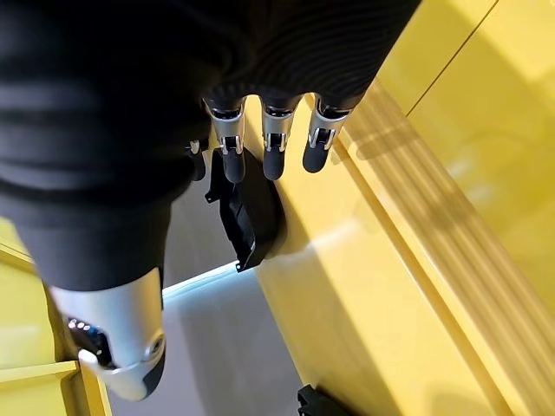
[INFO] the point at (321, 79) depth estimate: 8 cm
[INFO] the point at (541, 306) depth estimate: 16 cm
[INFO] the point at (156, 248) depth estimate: 7 cm
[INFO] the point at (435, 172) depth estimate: 19 cm
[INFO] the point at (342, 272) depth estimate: 27 cm
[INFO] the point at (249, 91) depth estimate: 9 cm
